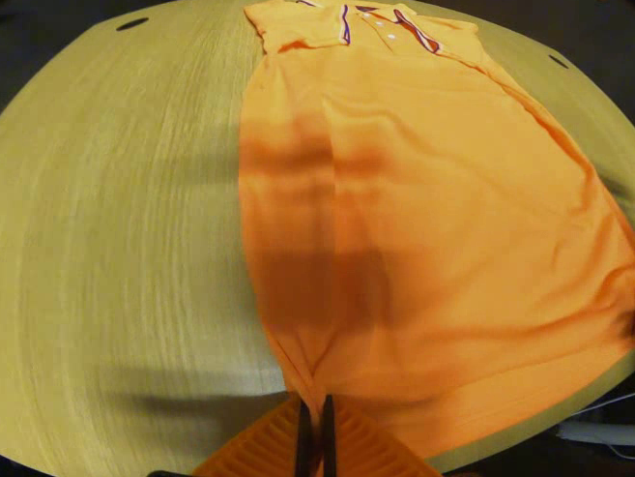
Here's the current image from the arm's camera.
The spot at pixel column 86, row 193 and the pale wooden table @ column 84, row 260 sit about 2.2 in from each other.
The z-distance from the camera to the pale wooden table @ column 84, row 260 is 5.8 in.
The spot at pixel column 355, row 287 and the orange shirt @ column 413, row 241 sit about 1.7 in from each other.
